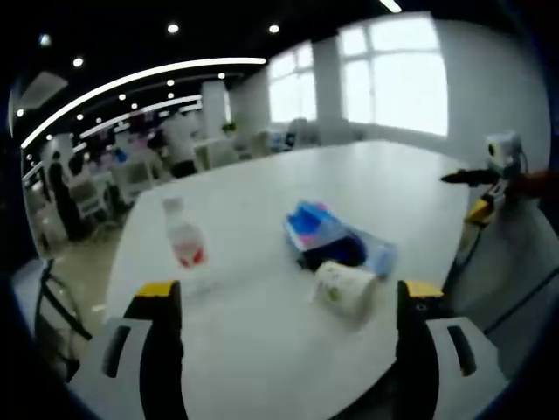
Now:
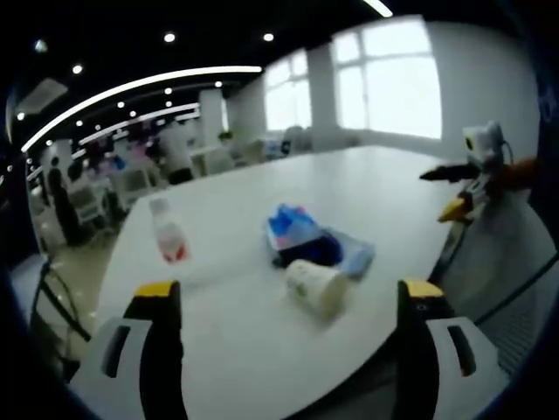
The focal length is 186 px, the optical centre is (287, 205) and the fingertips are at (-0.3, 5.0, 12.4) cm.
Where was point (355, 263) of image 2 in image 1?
[381, 264]
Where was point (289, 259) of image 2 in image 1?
[316, 260]
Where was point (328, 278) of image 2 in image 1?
[364, 282]
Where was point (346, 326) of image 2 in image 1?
[375, 329]
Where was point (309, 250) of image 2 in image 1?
[334, 250]
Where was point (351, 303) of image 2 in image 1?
[380, 306]
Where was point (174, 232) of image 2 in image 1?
[190, 233]
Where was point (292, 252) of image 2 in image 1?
[317, 252]
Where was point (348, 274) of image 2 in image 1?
[377, 276]
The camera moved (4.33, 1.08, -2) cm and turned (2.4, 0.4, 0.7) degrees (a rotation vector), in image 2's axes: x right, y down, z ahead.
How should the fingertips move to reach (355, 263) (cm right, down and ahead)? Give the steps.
Same point in image 1: (381, 264)
Lens distortion: too large to triangulate
Depth ≈ 31.4 cm
Right of the camera ≈ 12.6 cm
Down from the camera ≈ 10.7 cm
Offset = (right, down, depth) - fingertips = (12.6, 10.7, 31.4) - (-0.3, 5.0, 12.4) = (12.9, 5.7, 19.0) cm
If I closed now, would that point be between the fingertips? no
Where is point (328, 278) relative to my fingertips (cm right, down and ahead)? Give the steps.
Same point in image 1: (364, 282)
Lens distortion: too large to triangulate
Depth ≈ 22.6 cm
Right of the camera ≈ 5.4 cm
Down from the camera ≈ 9.5 cm
Offset = (right, down, depth) - fingertips = (5.4, 9.5, 22.6) - (-0.3, 5.0, 12.4) = (5.7, 4.5, 10.2) cm
If I closed now, would that point be between the fingertips? no
